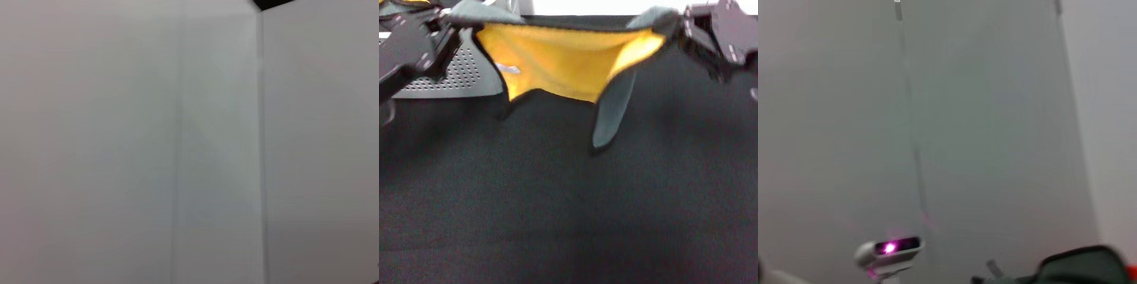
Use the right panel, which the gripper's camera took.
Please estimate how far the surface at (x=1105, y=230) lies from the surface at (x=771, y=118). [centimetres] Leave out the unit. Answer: 73.3
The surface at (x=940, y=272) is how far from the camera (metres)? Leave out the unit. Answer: 0.739
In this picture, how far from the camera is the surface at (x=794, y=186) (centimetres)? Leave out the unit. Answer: 70.1
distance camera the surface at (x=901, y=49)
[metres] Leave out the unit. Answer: 0.792
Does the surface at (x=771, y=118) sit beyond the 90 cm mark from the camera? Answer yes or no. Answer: no
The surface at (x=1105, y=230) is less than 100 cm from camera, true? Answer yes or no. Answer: yes
